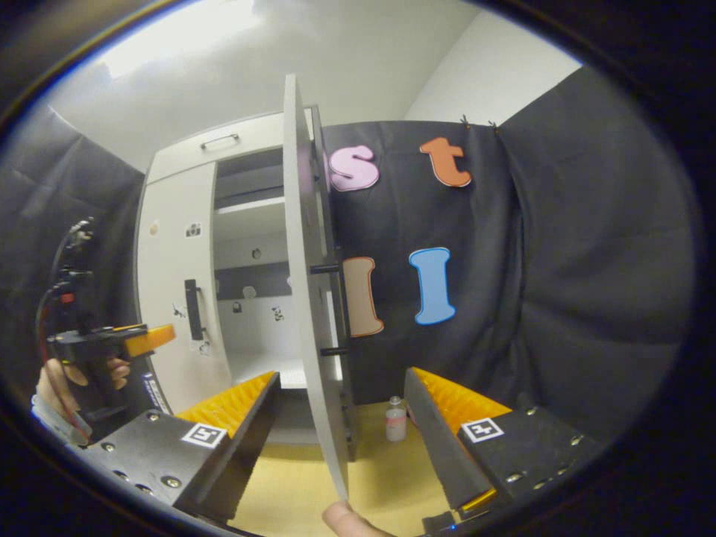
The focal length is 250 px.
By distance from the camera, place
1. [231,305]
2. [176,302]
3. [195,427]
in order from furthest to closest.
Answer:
1. [231,305]
2. [176,302]
3. [195,427]

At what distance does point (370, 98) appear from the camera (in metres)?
1.94

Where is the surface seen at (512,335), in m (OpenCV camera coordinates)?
(0.664, 0.312, 0.824)

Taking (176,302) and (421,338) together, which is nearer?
(176,302)

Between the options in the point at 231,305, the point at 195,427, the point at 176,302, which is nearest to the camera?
the point at 195,427

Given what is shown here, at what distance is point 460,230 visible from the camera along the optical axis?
84.7 centimetres

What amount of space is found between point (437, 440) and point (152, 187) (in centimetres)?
72.8

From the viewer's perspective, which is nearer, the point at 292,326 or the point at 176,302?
the point at 176,302

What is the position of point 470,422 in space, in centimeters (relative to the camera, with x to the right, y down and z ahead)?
(5.2, 7.6, 7.6)

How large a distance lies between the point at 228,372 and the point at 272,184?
2.135 feet

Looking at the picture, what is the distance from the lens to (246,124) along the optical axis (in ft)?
1.64

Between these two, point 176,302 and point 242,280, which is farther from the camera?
point 242,280

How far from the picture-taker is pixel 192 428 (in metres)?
0.06

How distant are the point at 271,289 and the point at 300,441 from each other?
1.821 ft

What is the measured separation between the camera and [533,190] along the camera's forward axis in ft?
2.46

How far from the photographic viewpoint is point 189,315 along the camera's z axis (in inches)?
15.66

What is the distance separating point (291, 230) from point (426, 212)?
29.78 inches

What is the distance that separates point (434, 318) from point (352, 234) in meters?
0.46

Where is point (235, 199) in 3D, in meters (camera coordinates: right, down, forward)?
(-0.431, -0.283, 0.737)

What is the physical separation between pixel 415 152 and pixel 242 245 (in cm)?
79.9

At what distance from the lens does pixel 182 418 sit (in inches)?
2.32

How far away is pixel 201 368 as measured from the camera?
0.41 m

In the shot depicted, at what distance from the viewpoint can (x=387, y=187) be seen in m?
0.86
